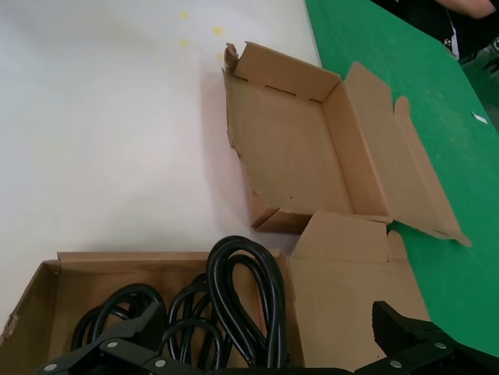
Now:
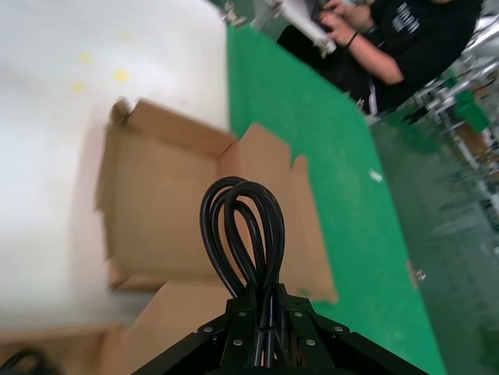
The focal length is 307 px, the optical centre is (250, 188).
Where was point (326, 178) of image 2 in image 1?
[429, 121]
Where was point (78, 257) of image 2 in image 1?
[218, 197]
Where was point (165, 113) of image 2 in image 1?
[272, 55]
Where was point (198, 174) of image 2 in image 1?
[306, 119]
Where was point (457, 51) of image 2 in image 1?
out of view
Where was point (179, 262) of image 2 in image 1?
[307, 204]
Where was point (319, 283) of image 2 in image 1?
[446, 227]
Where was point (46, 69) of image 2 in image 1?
[156, 26]
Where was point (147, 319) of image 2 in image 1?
[303, 248]
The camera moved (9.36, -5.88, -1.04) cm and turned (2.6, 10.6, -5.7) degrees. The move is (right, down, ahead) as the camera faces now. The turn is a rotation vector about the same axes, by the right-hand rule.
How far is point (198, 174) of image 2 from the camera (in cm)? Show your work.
Match in image 1: (306, 119)
Lens distortion: small
With the camera's turn undone = (306, 119) rotated by (-2.6, -10.6, 5.7) degrees = (254, 138)
Shift in x = 254 - 198 = 56 px
Pixels from centre = 254 - 250 = 4 px
Depth = (focal length * move right - pixels from centre * move ahead) / shift = (307 * 9.36 - 4 * (-1.04)) / 56 = (2873.52 - (-4.16)) / 56 = 2877.68 / 56 = 51.4 cm
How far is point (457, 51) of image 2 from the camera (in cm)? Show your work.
Match in image 1: out of view, so can't triangulate
Depth by eye ≈ 134.7 cm
